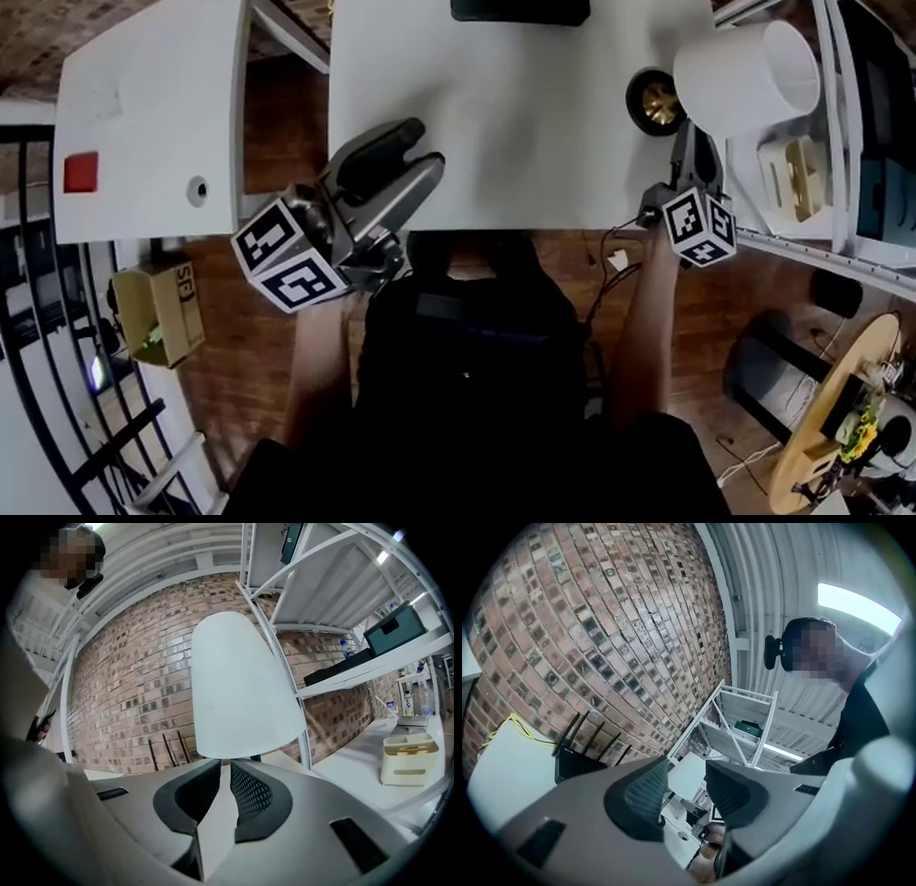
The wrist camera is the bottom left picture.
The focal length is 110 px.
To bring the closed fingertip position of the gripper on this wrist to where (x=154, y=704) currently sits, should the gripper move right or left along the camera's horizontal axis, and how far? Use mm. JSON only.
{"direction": "left", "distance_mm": 431}

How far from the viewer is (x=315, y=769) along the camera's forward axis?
0.424m

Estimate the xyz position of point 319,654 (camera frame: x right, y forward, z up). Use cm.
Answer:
(66.6, 59.1, 36.1)

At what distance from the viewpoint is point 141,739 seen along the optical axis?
1.831 feet

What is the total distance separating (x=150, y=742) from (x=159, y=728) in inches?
4.93

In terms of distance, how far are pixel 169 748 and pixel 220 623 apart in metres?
0.643

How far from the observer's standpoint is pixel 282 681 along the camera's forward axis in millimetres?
118

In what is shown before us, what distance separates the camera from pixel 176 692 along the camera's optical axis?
0.583 metres

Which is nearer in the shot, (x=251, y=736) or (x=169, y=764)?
(x=251, y=736)

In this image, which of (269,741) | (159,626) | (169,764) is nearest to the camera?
(269,741)

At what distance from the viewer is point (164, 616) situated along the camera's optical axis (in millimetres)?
654

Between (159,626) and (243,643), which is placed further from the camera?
(159,626)

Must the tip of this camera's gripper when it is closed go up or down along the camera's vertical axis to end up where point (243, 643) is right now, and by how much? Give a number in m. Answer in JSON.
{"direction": "up", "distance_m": 0.126}

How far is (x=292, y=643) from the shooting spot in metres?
0.599

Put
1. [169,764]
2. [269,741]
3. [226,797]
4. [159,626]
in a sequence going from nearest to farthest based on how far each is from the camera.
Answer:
[269,741] → [226,797] → [169,764] → [159,626]

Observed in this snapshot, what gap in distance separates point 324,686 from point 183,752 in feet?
2.373

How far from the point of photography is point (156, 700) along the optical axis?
1.908 ft

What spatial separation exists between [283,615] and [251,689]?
0.684 meters

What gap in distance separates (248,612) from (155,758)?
45.71 inches

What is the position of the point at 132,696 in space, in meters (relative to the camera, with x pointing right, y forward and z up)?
(-0.647, 0.590, 0.055)

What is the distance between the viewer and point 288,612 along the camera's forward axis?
0.447 metres

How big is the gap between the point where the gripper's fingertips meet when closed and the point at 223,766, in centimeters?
49.5

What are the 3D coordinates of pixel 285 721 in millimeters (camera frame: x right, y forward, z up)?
(62, 105, -18)

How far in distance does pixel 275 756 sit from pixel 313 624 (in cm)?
93.6

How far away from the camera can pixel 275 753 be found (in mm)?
511

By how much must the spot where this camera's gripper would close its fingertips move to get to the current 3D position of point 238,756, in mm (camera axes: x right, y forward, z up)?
(18, -7, 1)

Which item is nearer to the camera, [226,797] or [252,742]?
[252,742]
